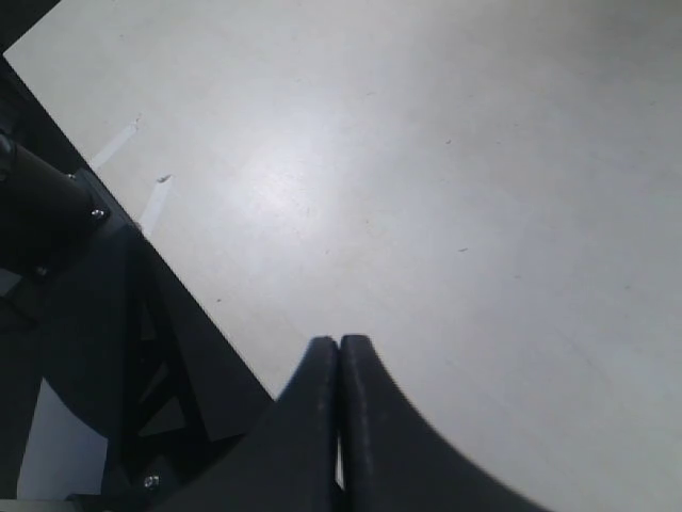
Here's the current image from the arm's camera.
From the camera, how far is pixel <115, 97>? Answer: 24.9 in
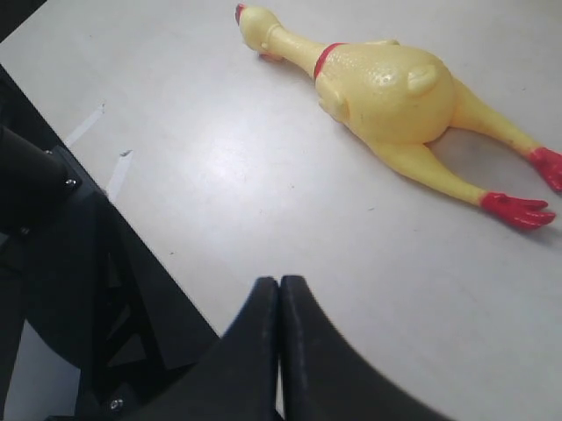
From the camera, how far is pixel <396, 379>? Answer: 11.9 in
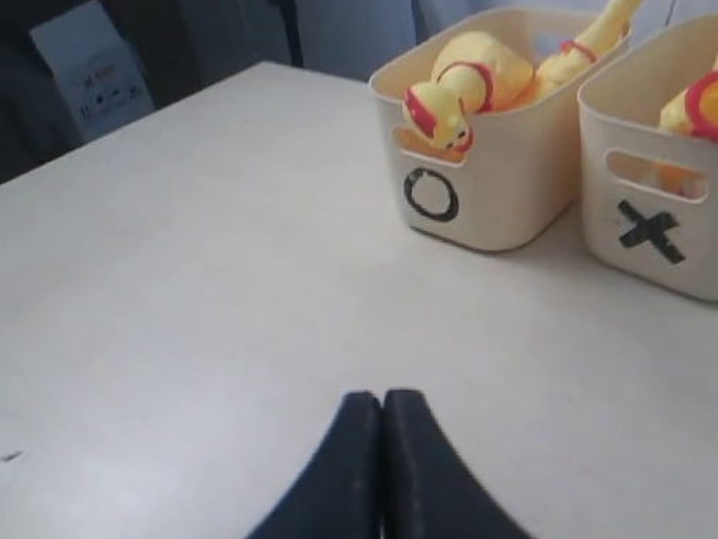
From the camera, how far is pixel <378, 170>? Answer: 32.5 in
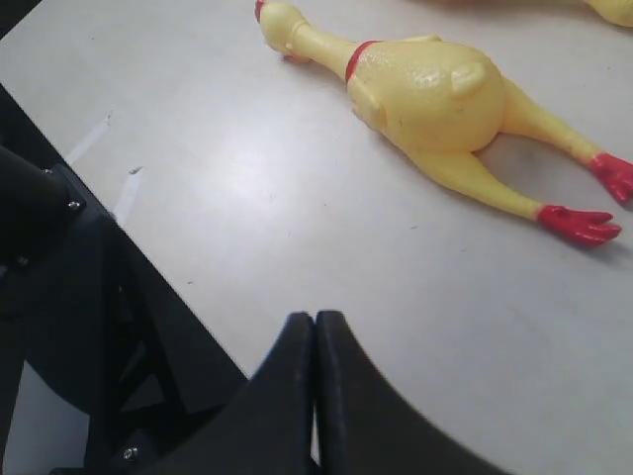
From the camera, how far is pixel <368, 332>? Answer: 13.5 in
